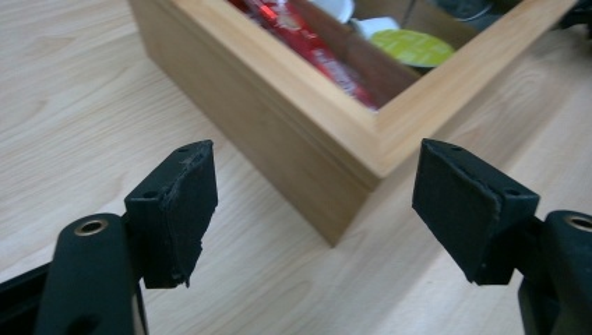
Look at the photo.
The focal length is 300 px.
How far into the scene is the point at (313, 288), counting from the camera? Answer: 176 millimetres
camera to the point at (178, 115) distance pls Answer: 232 millimetres
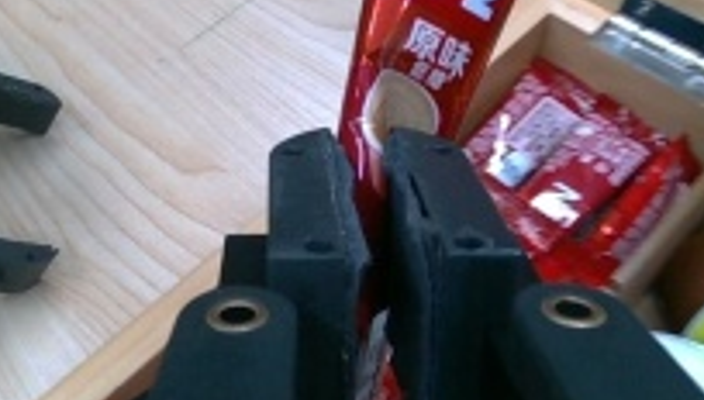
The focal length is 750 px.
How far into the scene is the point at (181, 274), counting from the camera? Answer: 279 millimetres
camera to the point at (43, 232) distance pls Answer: 293 millimetres
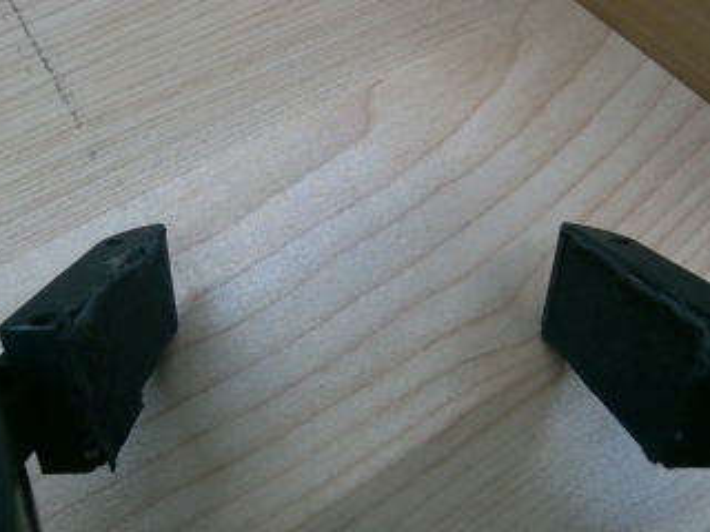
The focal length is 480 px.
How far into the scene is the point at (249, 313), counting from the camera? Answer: 101 millimetres
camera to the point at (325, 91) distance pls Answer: 127 millimetres
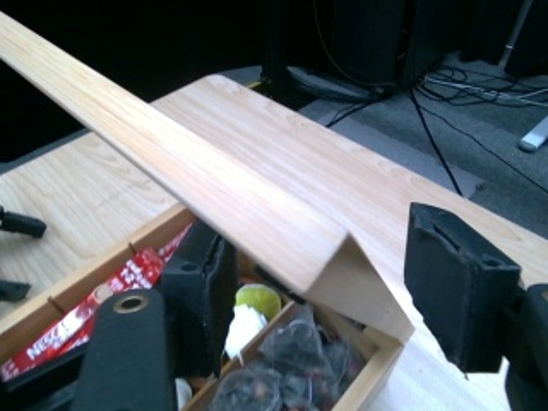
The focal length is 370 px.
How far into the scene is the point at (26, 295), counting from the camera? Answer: 378 millimetres
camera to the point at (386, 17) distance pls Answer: 1391 millimetres
